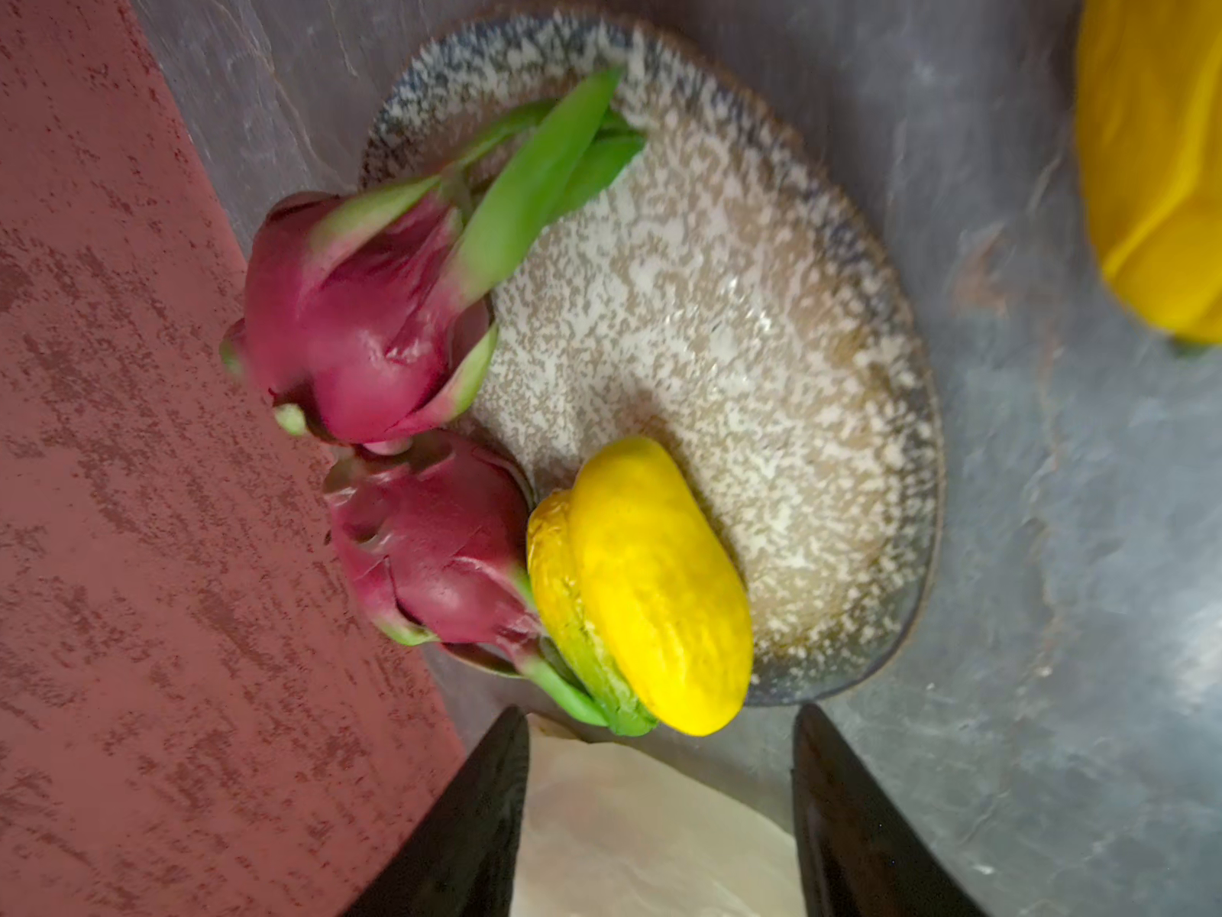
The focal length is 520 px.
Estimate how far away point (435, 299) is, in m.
0.161
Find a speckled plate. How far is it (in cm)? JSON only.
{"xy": [841, 238], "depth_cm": 12.1}
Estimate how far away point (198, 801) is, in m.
0.476
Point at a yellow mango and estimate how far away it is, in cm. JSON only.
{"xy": [644, 579], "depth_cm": 17.8}
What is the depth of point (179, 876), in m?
0.480
